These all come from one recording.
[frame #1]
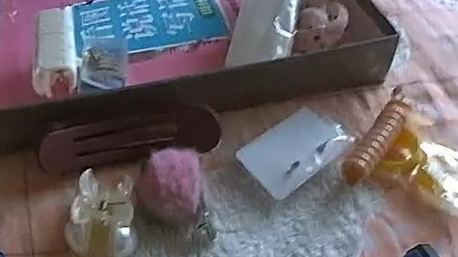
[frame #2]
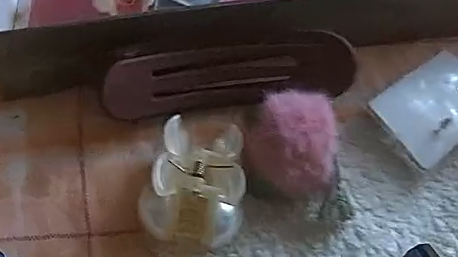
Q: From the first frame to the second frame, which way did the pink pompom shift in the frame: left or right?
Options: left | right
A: right
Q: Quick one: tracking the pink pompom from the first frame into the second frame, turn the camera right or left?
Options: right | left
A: right
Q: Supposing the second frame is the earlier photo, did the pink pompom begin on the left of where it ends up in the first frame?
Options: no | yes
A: no
